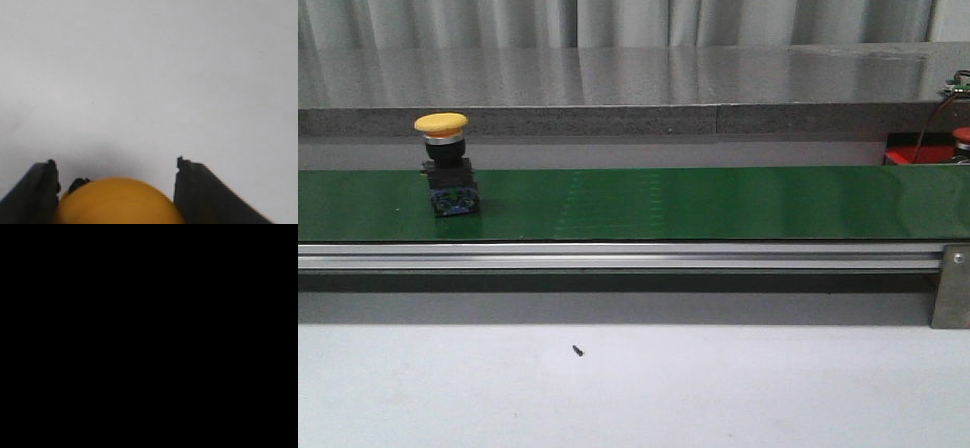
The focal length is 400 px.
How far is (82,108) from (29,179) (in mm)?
85

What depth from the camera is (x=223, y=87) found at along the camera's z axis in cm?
20.8

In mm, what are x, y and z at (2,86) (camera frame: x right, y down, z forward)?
(-69, -12, 182)

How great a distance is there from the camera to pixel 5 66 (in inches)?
7.25

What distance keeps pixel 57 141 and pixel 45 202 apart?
0.077 meters

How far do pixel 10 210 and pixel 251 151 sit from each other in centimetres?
14.2

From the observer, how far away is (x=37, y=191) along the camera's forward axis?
10.2 cm

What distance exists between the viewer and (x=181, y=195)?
0.402 ft

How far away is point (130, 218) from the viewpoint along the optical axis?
0.105 metres

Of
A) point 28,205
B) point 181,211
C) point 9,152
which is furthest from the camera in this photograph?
point 9,152

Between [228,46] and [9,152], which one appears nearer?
[9,152]

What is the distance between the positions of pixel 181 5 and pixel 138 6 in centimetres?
2.3

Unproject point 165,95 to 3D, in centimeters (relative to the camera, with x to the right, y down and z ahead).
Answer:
(0.8, -0.8, 20.0)

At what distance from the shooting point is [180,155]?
7.75 inches

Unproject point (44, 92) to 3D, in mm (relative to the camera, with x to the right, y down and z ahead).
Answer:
(-50, -9, 187)

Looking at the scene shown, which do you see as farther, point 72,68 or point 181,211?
point 72,68

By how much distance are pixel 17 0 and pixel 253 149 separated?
13.9cm

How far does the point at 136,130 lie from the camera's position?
19.4 centimetres

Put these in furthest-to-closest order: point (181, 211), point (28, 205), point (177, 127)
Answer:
point (177, 127) > point (181, 211) > point (28, 205)

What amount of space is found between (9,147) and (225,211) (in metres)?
0.119

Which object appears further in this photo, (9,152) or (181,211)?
(9,152)

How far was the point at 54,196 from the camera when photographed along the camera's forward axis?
0.401 ft

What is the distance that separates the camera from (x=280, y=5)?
0.224 meters
